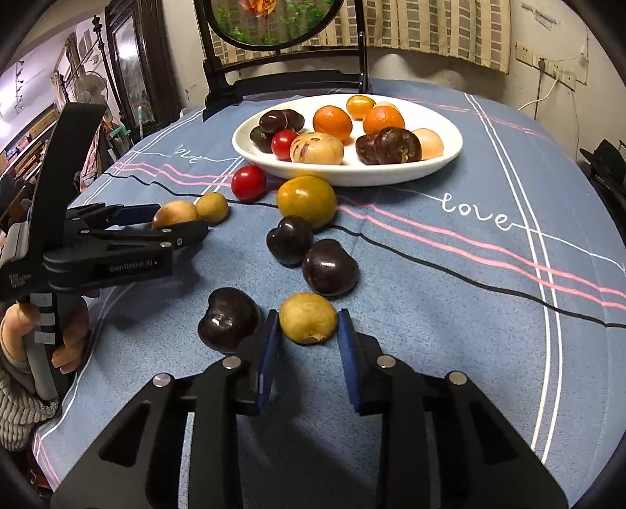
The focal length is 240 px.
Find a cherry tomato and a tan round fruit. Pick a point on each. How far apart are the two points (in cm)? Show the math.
Cherry tomato: pixel (249, 183), depth ≈ 19.3 cm
Tan round fruit: pixel (307, 317), depth ≈ 10.8 cm
Offset across the image ≈ 10.3 cm
Depth offset = 19.3 - 10.8 = 8.5 cm
Straight-line distance = sqrt(offset across the image^2 + depth offset^2) = sqrt(10.3^2 + 8.5^2) = 13.4 cm
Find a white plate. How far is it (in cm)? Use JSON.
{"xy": [353, 174], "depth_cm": 15.8}
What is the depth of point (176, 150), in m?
0.328
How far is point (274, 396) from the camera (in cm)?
10.2
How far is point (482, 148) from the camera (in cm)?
21.9
